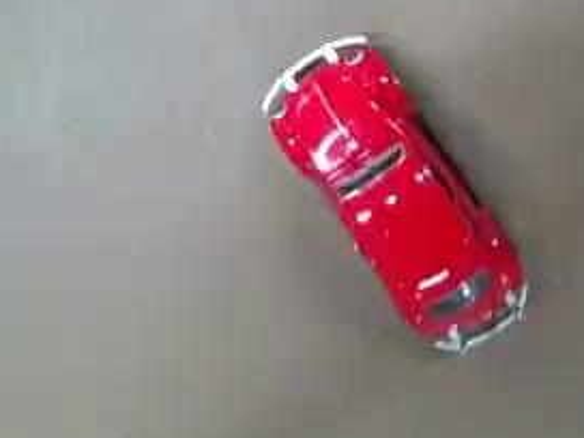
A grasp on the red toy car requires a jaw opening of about 40 mm.
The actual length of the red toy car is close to 116 mm.
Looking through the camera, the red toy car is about 270 mm away.
